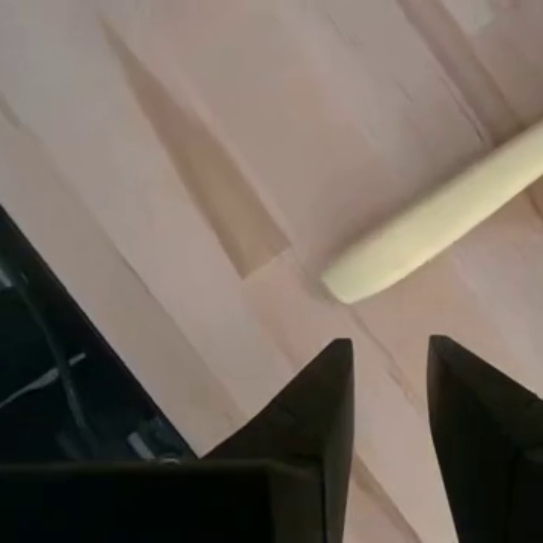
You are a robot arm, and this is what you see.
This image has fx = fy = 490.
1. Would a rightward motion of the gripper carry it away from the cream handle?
no
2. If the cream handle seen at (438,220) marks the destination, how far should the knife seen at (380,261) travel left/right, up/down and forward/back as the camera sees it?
0.02 m right, 0.01 m up and 0.02 m back
